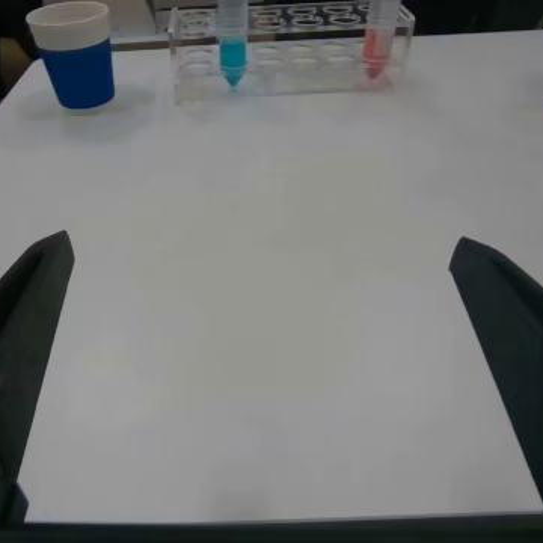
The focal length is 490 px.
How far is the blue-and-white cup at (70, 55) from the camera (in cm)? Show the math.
Physical size ~ 6.4 cm
Edges: (42, 58), (110, 53)
Apparent size = sqrt((110 - 42)**2 + (58 - 53)**2) = 68 px
Distance from the camera = focal length * physical size / apparent size = 490 * 6.4 / 68 = 46.1 cm
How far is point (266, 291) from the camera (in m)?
0.31
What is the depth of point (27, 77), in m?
0.59
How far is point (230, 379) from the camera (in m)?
0.26
